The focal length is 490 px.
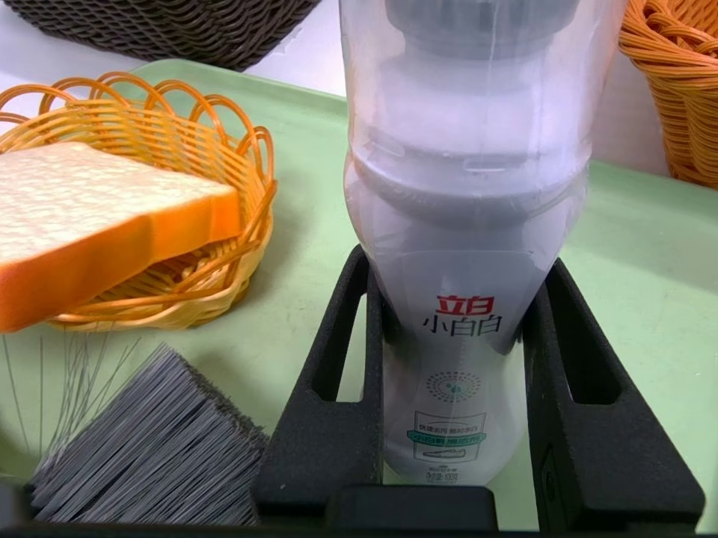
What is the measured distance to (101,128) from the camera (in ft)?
0.841

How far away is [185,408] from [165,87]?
0.155 meters

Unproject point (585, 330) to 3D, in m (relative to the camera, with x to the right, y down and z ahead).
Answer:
(0.041, 0.011, 0.084)

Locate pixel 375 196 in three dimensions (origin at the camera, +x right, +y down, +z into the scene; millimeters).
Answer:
(3, -12, 82)

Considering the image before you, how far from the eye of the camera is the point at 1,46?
428 mm

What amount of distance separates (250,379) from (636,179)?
0.621 feet

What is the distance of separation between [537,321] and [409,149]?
0.040 m

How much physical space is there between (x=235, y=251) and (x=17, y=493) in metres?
0.098

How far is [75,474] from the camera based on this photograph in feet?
0.502

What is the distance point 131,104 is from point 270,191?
116 millimetres

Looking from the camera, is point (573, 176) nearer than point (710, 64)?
Yes

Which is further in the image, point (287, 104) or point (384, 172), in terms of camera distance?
point (287, 104)

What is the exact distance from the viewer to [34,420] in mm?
210

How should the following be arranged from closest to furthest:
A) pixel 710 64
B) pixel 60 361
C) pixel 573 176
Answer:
pixel 573 176, pixel 710 64, pixel 60 361

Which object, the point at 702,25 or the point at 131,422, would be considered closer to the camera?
the point at 131,422

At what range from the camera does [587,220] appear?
21.0 cm

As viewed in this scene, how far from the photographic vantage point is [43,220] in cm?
17.1

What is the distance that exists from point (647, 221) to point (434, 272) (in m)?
0.165

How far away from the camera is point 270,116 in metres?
0.297

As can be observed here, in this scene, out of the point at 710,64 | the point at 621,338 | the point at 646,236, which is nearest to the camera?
the point at 710,64

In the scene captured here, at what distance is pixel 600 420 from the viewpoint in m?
0.067

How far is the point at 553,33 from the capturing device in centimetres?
6.4

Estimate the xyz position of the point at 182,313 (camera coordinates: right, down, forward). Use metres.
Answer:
(-0.064, 0.016, 0.185)
